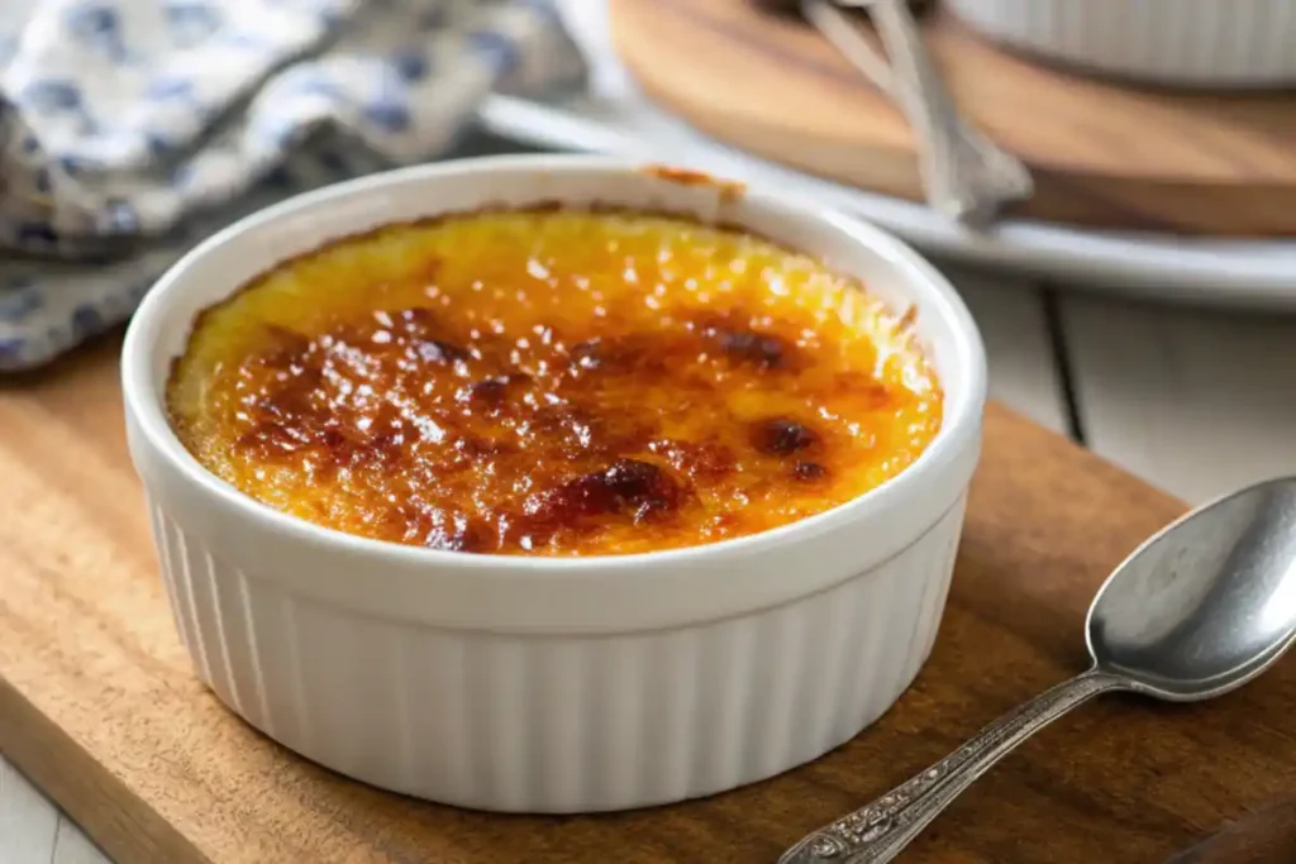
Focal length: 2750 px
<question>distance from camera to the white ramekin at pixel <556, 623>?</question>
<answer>295 mm</answer>
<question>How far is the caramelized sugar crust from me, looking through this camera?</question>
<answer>340 mm</answer>
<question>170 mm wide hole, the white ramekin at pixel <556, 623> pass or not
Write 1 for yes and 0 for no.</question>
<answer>1</answer>
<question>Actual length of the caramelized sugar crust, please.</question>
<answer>95 mm</answer>
